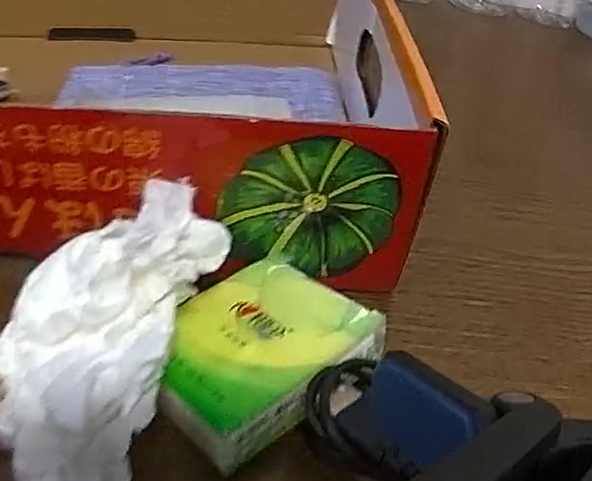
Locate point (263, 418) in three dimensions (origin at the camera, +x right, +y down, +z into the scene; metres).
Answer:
(-0.008, 0.048, 0.174)

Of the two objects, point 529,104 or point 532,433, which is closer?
point 532,433

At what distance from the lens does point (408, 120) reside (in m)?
0.230

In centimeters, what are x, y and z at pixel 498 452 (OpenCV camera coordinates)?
(2.7, 2.8, 8.1)

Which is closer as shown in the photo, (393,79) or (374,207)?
(374,207)

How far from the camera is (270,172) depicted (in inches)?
8.06

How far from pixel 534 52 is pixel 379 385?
1.348 ft

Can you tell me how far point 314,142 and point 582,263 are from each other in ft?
0.491

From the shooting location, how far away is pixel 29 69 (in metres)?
0.357

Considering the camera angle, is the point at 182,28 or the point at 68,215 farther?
the point at 182,28

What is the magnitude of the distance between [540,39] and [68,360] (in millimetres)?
470

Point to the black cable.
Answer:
(346, 425)

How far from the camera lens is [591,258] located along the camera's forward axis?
277mm

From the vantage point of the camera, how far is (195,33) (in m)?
0.402

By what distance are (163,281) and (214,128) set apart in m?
0.053

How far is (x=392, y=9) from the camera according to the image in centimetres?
28.1

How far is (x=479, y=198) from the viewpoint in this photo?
30.3 centimetres

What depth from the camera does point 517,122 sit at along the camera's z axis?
1.221ft
